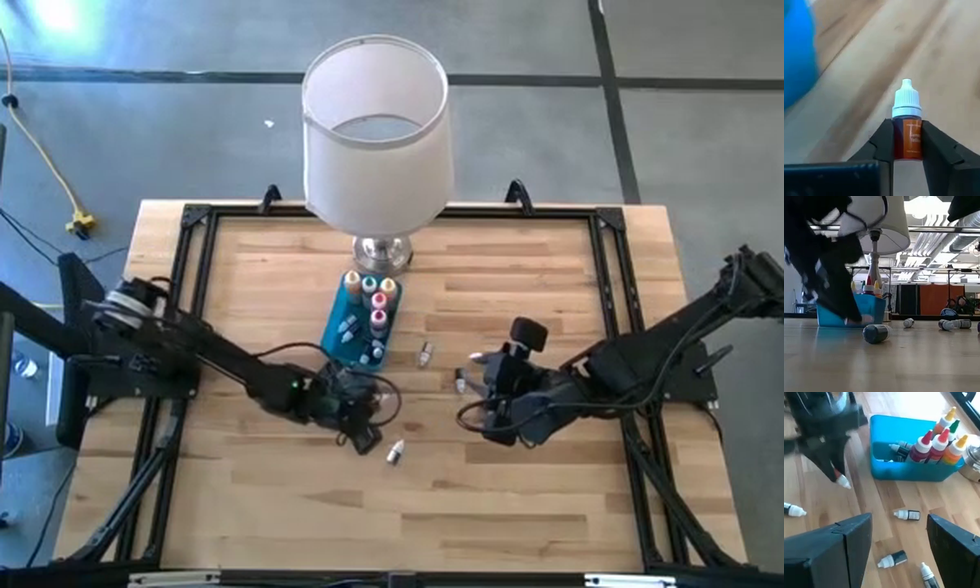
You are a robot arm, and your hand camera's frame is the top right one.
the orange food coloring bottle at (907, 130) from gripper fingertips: 1.7 cm
